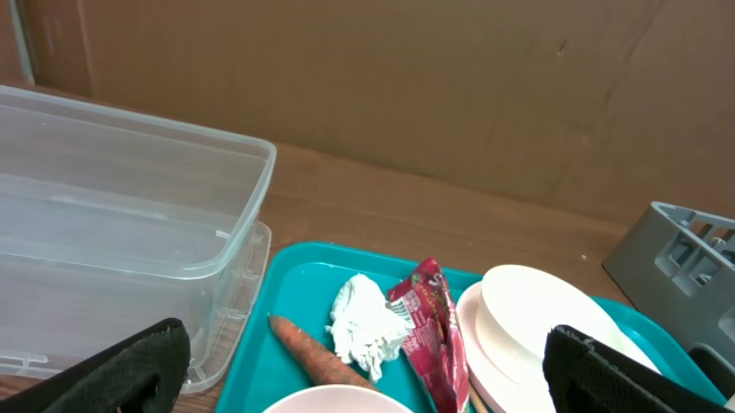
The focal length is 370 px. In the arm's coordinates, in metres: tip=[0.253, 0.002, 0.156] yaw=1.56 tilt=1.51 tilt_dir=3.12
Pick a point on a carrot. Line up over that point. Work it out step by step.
Carrot: at (327, 372)
Spot straight below the gripper: below the picture
Error right in the picture ≈ 0.009 m
Error up in the picture ≈ 0.094 m
Picture right, in the arm's axes = (cos(yaw), sin(yaw)) = (cos(1.56), sin(1.56)) = (0.011, 1.000)
Picture up, in the arm's axes = (-sin(yaw), cos(yaw)) = (-1.000, 0.011)
Move = error right × picture right + error up × picture up = 0.009 × (0.011, 1.000) + 0.094 × (-1.000, 0.011) = (-0.094, 0.010) m
Goal = tip + move = (0.253, 0.002) + (-0.094, 0.010) = (0.159, 0.012) m
Length of the move = √((-0.094)² + 0.010²) = 0.095 m
Lined up before the move (within 0.02 m)? 0.095 ≥ 0.02, so no
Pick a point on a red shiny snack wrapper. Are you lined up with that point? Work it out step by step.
Red shiny snack wrapper: at (432, 344)
Spot straight below the gripper: below the picture
Error right in the picture ≈ 0.090 m
Error up in the picture ≈ 0.136 m
Picture right, in the arm's axes = (cos(yaw), sin(yaw)) = (cos(1.56), sin(1.56)) = (0.011, 1.000)
Picture up, in the arm's axes = (-sin(yaw), cos(yaw)) = (-1.000, 0.011)
Move = error right × picture right + error up × picture up = 0.090 × (0.011, 1.000) + 0.136 × (-1.000, 0.011) = (-0.135, 0.091) m
Goal = tip + move = (0.253, 0.002) + (-0.135, 0.091) = (0.118, 0.093) m
Length of the move = √((-0.135)² + 0.091²) = 0.163 m
Lined up (within 0.02 m)? 0.163 ≥ 0.02, so no
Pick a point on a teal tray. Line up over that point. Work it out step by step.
Teal tray: at (315, 265)
Spot straight below the gripper: below the picture
Error right in the picture ≈ -0.013 m
Error up in the picture ≈ 0.225 m
Picture right, in the arm's axes = (cos(yaw), sin(yaw)) = (cos(1.56), sin(1.56)) = (0.011, 1.000)
Picture up, in the arm's axes = (-sin(yaw), cos(yaw)) = (-1.000, 0.011)
Move = error right × picture right + error up × picture up = -0.013 × (0.011, 1.000) + 0.225 × (-1.000, 0.011) = (-0.225, -0.011) m
Goal = tip + move = (0.253, 0.002) + (-0.225, -0.011) = (0.028, -0.009) m
Length of the move = √((-0.225)² + (-0.011)²) = 0.225 m
Lined up before the move (within 0.02 m)? 0.225 ≥ 0.02, so no
